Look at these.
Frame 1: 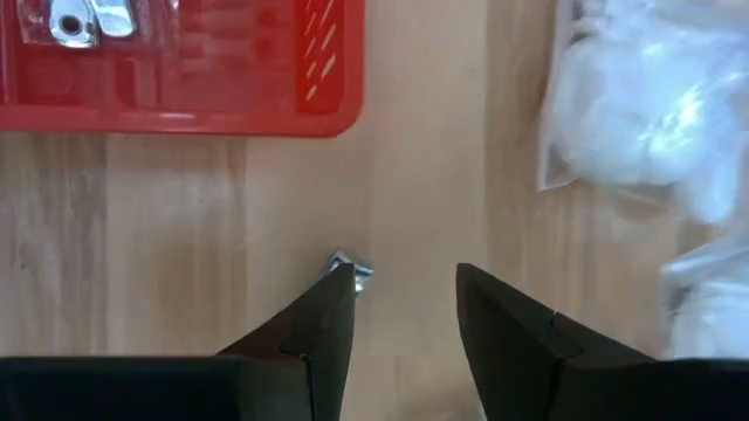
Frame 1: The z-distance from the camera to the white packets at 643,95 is 13 centimetres.
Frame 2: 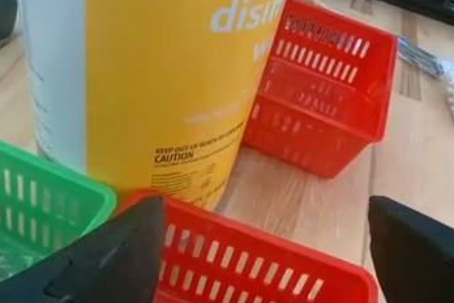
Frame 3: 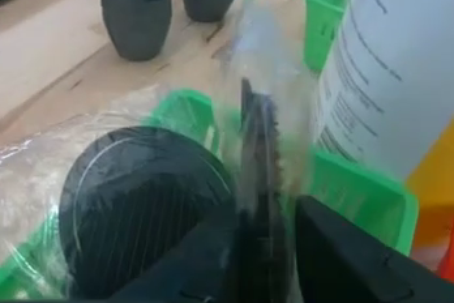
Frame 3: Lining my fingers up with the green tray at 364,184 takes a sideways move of 4 centimetres right.
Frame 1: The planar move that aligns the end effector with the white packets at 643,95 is 8 centimetres right and 5 centimetres up.
